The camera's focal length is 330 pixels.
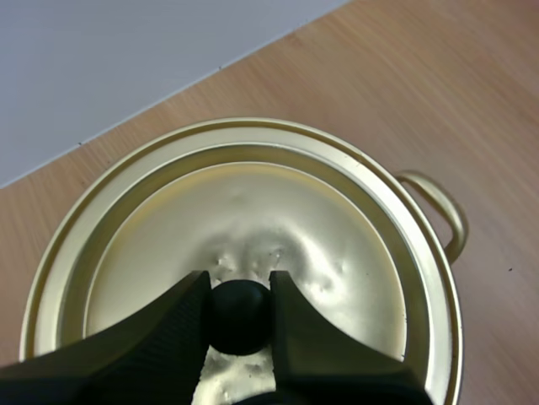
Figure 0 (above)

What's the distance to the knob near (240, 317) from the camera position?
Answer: 11.0 cm
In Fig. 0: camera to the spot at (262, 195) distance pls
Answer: 15.8 cm
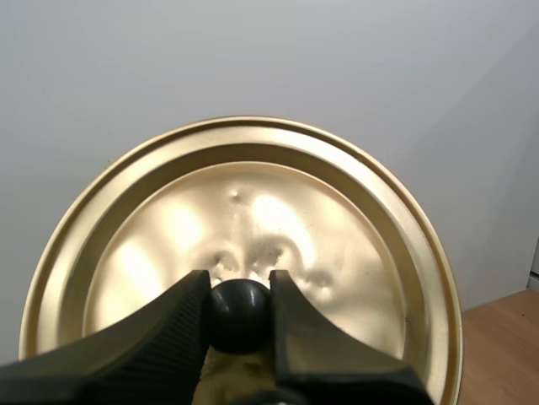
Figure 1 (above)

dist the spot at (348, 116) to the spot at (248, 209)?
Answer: 34.8 cm
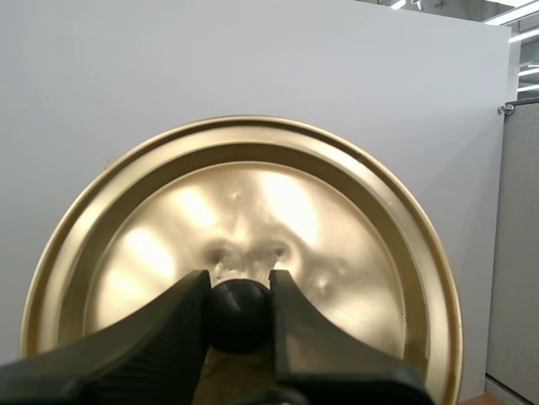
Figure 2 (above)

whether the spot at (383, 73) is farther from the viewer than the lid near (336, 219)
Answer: yes
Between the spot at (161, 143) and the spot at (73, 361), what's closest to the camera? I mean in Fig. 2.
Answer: the spot at (73, 361)
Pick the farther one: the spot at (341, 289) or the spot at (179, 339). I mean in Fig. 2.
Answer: the spot at (341, 289)
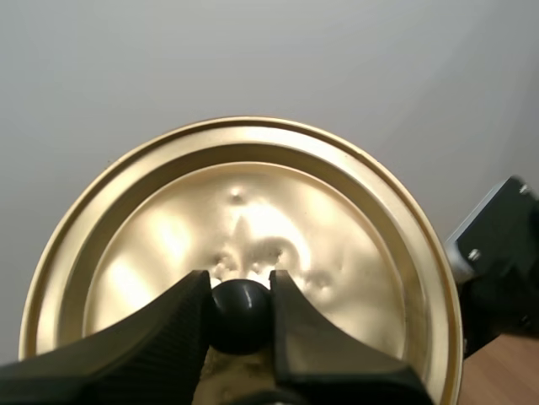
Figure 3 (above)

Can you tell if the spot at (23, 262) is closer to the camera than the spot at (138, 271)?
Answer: no
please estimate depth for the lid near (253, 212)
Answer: 15.4 cm
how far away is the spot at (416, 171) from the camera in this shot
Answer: 54.3 cm
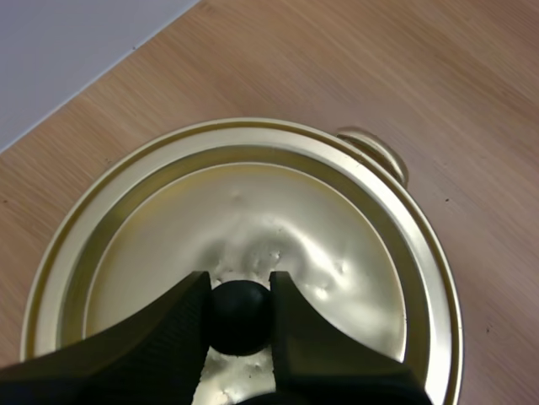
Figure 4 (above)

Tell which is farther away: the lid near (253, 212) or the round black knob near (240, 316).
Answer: the lid
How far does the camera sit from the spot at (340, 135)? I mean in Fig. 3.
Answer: 47.2 cm
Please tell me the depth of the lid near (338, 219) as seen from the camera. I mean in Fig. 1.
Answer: 15.3 cm
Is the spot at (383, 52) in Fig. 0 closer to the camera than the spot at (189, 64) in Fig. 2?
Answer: yes
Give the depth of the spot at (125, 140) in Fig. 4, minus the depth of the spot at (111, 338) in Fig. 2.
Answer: 18.2 cm
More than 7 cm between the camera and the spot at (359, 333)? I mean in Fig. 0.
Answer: yes
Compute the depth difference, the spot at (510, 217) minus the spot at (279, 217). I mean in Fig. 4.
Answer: 9.2 cm
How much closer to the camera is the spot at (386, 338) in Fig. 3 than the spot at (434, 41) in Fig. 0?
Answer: 15.5 cm
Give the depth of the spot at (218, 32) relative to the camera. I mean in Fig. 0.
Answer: 31.2 cm
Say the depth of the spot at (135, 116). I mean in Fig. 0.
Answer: 28.6 cm
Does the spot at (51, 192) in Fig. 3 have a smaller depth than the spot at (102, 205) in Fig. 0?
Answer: no
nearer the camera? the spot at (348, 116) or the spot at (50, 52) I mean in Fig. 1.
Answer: the spot at (50, 52)
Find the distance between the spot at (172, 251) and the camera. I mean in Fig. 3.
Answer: 14.8 cm
